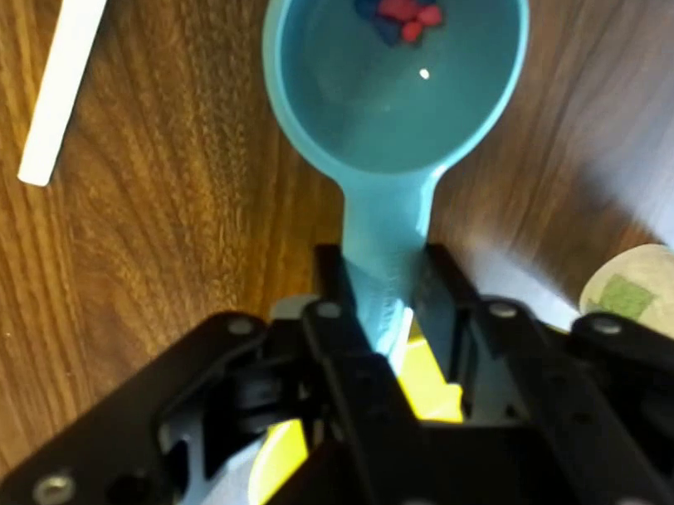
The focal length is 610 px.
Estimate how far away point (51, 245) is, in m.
0.257
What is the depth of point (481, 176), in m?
0.281
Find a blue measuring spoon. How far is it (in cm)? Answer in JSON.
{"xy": [396, 111], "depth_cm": 16.6}
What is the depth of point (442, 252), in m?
0.159
